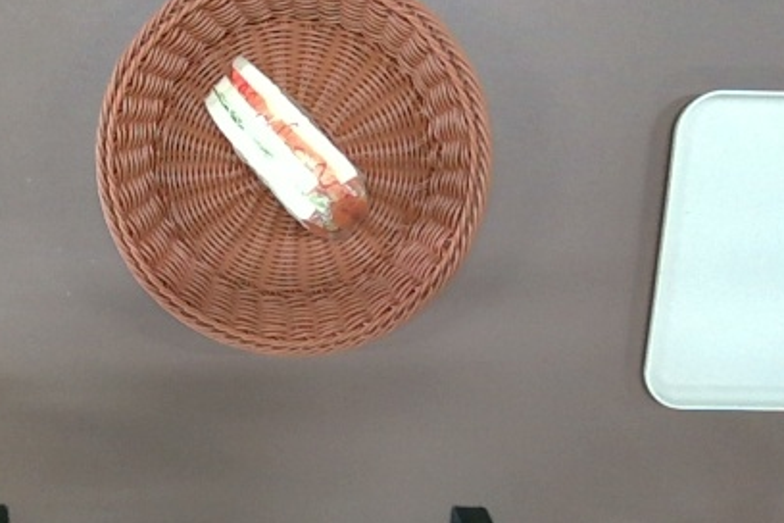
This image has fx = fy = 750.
### After setting the jaws for the basket at x=154, y=220 and then reaching for the sandwich, is the jaw gap too narrow or too wide?
too wide

### If both were moved onto an empty tray, which would take up more of its surface, the sandwich or the basket at x=154, y=220?
the basket

